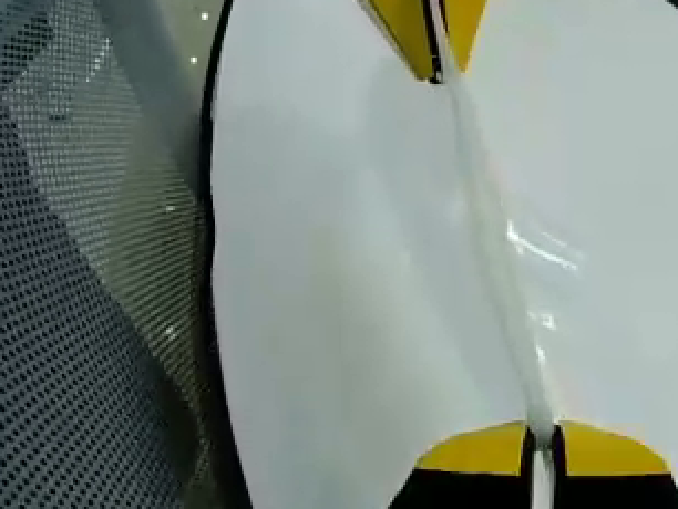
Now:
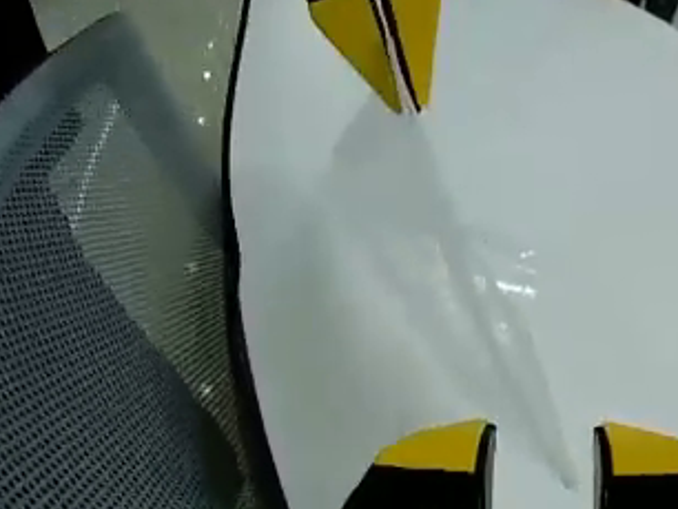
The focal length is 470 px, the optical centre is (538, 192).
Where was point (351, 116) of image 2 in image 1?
[359, 67]
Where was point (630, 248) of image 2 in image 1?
[653, 239]
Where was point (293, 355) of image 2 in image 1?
[274, 331]
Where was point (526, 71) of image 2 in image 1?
[546, 39]
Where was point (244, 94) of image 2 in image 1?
[244, 24]
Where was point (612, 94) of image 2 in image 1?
[632, 74]
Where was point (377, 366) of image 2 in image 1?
[375, 352]
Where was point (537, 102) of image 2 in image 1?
[557, 72]
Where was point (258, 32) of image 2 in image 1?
out of view
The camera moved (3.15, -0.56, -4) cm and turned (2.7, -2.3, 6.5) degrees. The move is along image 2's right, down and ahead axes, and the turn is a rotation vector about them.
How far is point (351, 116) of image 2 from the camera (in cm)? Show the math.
In image 1: (359, 67)
Lens distortion: too large to triangulate
Estimated depth ≈ 43.6 cm
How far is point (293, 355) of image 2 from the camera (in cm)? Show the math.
In image 1: (274, 331)
Lens distortion: too large to triangulate
Estimated depth ≈ 22.6 cm
